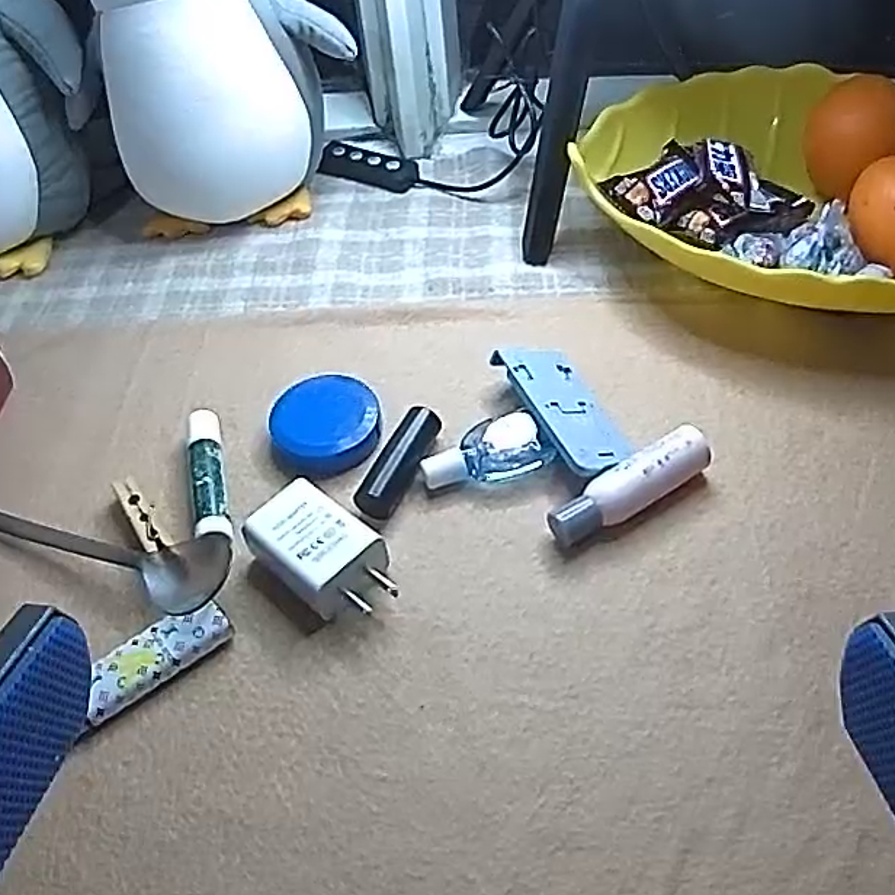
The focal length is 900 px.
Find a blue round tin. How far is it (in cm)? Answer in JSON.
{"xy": [324, 423], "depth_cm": 38.6}
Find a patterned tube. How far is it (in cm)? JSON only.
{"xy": [157, 663], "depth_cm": 30.5}
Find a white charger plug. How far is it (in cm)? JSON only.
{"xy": [314, 547], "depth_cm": 32.7}
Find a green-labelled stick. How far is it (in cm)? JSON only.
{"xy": [208, 474], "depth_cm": 36.7}
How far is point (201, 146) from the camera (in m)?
0.472
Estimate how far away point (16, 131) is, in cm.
47.6
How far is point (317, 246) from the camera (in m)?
0.505
